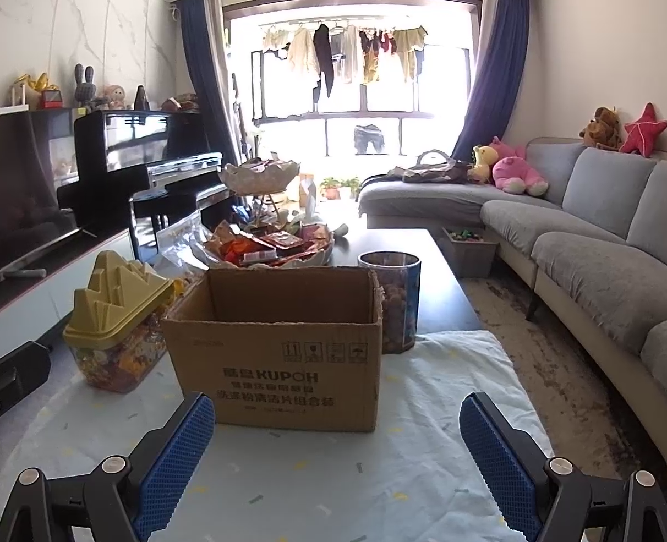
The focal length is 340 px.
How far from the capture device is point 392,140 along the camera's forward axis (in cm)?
407.8

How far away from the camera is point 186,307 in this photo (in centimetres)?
38.9

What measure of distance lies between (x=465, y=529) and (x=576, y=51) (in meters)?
2.902

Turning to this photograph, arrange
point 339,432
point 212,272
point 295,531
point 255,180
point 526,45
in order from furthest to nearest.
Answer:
1. point 526,45
2. point 255,180
3. point 212,272
4. point 339,432
5. point 295,531

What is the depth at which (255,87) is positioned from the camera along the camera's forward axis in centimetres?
394.8

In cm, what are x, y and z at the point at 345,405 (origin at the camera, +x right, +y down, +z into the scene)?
(1.3, 14.5, 34.6)

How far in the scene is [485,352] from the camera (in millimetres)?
483

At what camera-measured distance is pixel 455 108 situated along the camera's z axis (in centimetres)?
338.7

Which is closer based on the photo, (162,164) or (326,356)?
(326,356)

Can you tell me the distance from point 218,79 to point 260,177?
240.6cm

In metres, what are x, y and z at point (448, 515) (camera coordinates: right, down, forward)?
(0.110, 0.231, 0.249)

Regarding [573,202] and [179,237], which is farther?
[573,202]

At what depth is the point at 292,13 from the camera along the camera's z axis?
8.484 feet

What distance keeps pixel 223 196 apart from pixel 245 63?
2519 mm

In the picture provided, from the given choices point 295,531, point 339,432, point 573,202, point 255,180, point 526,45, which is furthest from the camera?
point 526,45

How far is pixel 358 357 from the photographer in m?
0.319

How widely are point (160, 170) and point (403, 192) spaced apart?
1415 millimetres

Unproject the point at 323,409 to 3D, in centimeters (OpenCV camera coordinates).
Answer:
(-1.1, 15.2, 35.1)

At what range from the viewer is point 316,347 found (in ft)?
1.043

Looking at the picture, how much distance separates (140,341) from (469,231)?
6.136 ft

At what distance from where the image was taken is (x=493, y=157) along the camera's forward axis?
2343 millimetres

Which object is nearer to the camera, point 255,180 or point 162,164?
point 255,180

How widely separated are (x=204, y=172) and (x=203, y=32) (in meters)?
1.378
